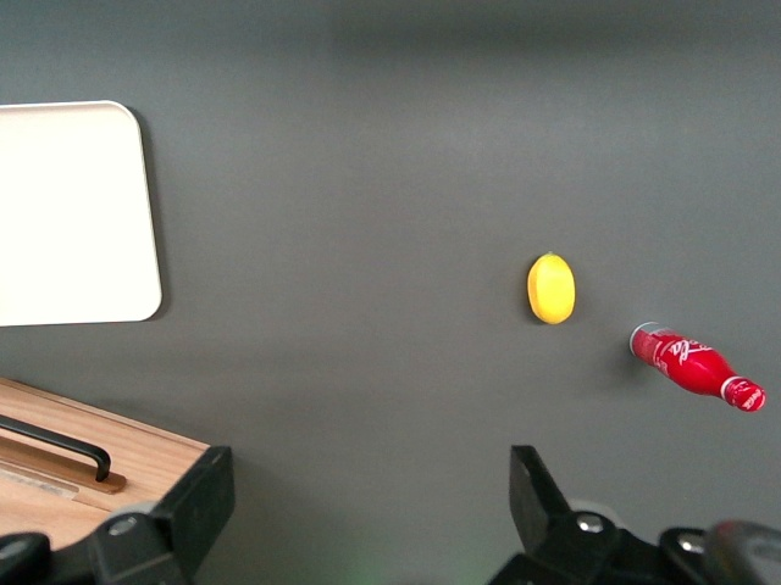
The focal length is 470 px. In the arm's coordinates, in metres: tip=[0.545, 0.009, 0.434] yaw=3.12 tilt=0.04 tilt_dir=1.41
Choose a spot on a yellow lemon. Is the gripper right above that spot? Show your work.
Yellow lemon: at (549, 289)
Going straight down, the gripper lands at: (391, 280)
Offset right in the image ≈ 0.182 m
Offset up in the image ≈ -0.009 m
Image right, in the arm's axes = (cos(yaw), sin(yaw)) = (cos(3.12), sin(3.12)) = (-1.000, 0.022)
Image up, in the arm's axes = (-sin(yaw), cos(yaw)) = (-0.022, -1.000)
Move = offset right · image right + offset up · image up = 0.182 · (-1.000, 0.022) + (-0.009) · (-0.022, -1.000) = (-0.182, 0.013) m
Target = tip + move = (0.545, 0.009) + (-0.182, 0.013) = (0.363, 0.022) m
Length of the move = √((-0.182)² + 0.013²) = 0.182 m
Lined up (within 0.02 m)? 0.182 ≥ 0.02, so no
